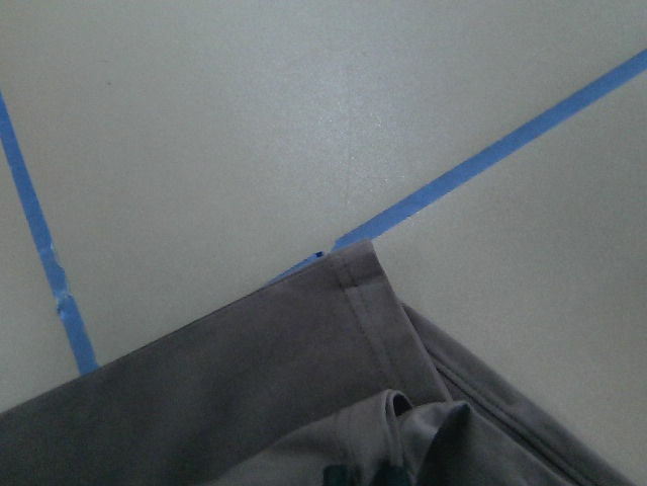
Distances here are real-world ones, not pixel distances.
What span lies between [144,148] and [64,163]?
5.3 cm

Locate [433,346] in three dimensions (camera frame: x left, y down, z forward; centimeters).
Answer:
(-4.9, 4.7, 21.0)

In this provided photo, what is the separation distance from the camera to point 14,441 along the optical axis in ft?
0.74

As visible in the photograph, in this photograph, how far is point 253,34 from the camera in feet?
1.00

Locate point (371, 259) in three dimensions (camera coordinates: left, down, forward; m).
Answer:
(-0.023, 0.009, 0.231)

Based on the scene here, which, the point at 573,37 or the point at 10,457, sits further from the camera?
the point at 573,37

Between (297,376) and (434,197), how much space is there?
11.2 cm

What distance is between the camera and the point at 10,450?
8.85 inches

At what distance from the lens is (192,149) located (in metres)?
0.28

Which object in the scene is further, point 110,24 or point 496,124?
point 110,24

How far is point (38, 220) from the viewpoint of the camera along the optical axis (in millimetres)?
277

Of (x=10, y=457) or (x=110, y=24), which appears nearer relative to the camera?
(x=10, y=457)

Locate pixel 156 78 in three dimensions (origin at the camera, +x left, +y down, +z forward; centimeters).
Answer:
(11.0, -10.7, 30.6)

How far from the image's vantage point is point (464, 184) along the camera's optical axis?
24.1cm

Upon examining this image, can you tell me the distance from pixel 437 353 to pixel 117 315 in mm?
162

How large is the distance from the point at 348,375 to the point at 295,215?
8.8 centimetres

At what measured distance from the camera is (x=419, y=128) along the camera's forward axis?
0.26 meters

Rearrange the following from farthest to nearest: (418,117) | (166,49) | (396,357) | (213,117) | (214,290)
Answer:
(166,49), (213,117), (418,117), (214,290), (396,357)

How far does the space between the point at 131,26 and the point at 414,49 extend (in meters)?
0.20

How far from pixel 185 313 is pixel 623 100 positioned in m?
0.25

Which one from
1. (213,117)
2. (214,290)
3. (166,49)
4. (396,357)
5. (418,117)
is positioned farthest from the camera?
(166,49)

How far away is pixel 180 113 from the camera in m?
0.29

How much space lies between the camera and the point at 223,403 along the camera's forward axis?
223mm
